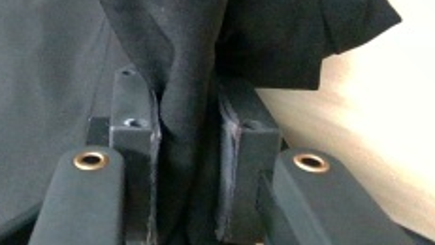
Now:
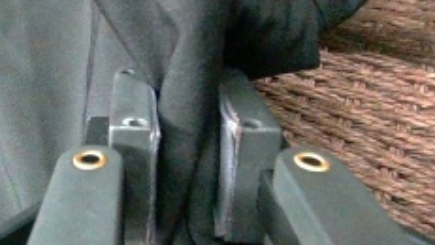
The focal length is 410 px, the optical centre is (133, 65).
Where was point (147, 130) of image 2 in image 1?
moved
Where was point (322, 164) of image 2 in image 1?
on the gripper
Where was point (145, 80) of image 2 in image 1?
moved
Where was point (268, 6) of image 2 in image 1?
moved
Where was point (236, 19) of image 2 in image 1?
moved
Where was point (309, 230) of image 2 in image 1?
on the gripper
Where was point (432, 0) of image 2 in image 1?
out of view
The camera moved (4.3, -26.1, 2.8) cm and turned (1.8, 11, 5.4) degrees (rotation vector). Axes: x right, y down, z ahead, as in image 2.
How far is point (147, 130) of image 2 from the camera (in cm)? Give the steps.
Same point in image 1: it moved, so can't triangulate
Depth ≈ 7.7 cm
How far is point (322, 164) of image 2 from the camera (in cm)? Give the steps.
Same point in image 1: it moves with the camera, so can't triangulate
Depth ≈ 7.1 cm
